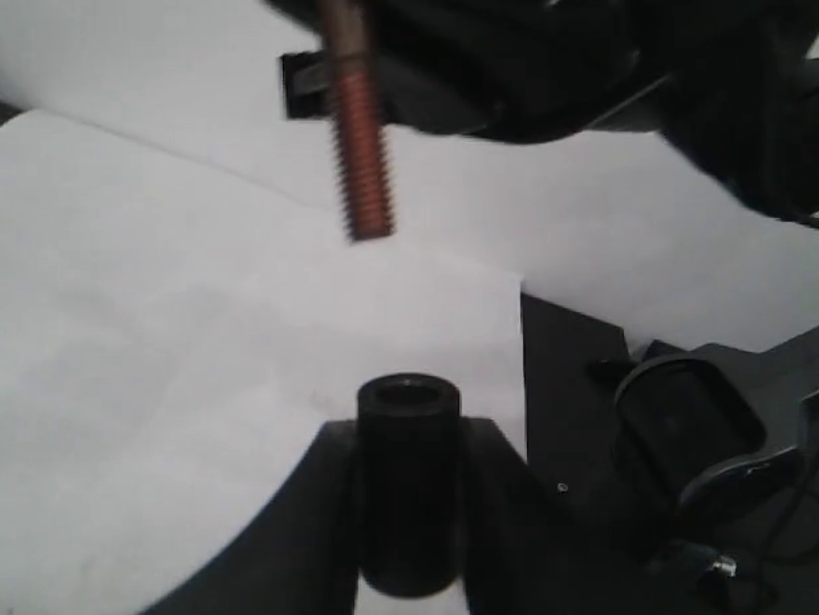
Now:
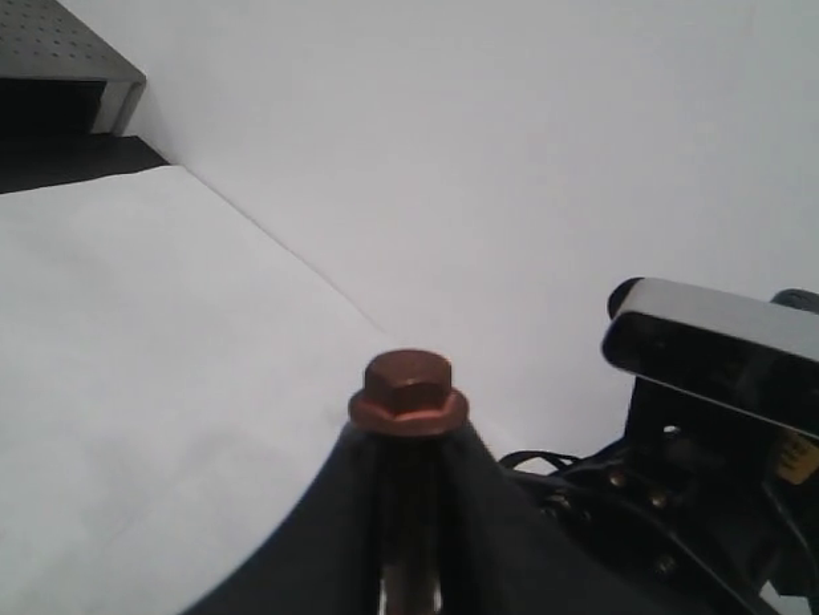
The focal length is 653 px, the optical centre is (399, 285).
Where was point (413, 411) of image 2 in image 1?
moved
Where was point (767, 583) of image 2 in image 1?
moved
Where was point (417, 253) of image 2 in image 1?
[288, 135]
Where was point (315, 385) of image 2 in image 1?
[235, 303]
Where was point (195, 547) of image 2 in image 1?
[159, 493]
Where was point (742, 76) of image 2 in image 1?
out of view
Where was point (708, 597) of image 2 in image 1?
moved
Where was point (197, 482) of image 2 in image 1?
[141, 435]
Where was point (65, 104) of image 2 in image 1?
out of view
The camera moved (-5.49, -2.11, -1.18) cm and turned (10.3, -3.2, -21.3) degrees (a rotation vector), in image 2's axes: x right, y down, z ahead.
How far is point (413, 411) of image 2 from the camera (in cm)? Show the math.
Match in image 1: it moved, so can't triangulate
Depth ≈ 10.3 cm
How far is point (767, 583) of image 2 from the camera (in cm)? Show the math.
Match in image 1: it moved, so can't triangulate
Depth ≈ 18.4 cm
